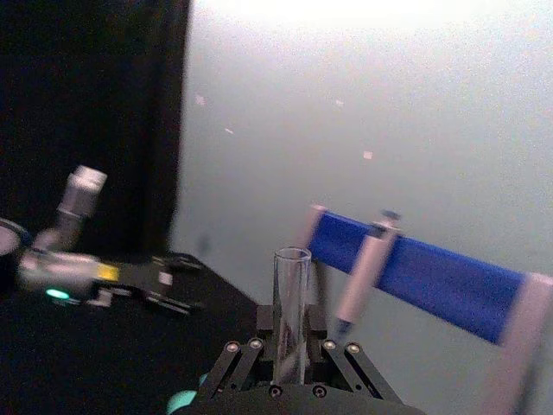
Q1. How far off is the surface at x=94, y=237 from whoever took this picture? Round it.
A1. ~1.03 m

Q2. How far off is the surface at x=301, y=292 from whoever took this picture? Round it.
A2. ~0.15 m

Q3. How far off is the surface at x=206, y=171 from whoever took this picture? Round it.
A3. ~0.97 m

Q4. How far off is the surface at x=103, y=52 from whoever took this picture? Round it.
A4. ~0.92 m

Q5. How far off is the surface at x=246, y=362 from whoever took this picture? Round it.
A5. ~0.13 m

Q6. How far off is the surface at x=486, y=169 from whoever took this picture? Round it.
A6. ~0.42 m

